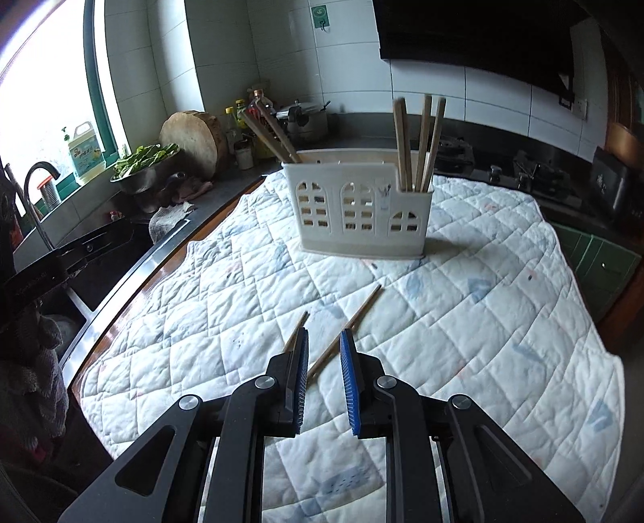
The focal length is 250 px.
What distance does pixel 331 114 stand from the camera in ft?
3.313

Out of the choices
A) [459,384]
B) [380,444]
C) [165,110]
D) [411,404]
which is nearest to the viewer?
[411,404]

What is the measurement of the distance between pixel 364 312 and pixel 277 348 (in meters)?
0.111

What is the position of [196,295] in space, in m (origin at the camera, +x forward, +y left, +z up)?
(0.359, 0.199, -0.033)

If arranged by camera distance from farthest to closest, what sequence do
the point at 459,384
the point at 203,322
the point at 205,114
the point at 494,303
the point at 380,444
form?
the point at 205,114, the point at 203,322, the point at 494,303, the point at 459,384, the point at 380,444

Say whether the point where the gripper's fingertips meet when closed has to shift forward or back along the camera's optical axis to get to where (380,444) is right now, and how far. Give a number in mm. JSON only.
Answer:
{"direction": "forward", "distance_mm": 51}

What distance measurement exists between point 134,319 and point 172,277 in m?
0.108

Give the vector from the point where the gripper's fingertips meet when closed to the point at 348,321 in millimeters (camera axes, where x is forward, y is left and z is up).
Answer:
(159, -31, -19)

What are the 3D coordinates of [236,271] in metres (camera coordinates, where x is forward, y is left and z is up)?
(0.383, 0.136, 0.004)

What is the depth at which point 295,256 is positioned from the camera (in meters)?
0.389

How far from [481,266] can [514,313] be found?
9.6 centimetres

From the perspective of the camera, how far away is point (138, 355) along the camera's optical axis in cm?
27.5

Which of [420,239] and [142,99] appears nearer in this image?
[420,239]

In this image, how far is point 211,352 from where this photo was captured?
0.275 m

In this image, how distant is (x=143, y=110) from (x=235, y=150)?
0.533 metres

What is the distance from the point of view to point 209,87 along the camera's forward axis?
72.3cm

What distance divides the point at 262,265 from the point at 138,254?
0.693m

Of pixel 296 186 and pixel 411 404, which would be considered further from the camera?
pixel 296 186

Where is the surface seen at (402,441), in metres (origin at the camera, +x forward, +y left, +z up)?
(0.052, -0.022, -0.044)

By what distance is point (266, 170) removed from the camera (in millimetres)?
804

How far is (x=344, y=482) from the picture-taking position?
6.19 inches

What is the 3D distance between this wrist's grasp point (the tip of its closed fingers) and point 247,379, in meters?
0.166

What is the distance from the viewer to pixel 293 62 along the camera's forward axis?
0.878 metres

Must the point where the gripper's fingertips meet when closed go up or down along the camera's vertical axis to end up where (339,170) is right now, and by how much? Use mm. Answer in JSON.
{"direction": "up", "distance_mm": 162}

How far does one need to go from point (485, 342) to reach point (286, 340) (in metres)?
0.235

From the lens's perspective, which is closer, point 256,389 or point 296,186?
point 256,389

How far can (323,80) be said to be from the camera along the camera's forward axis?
3.003ft
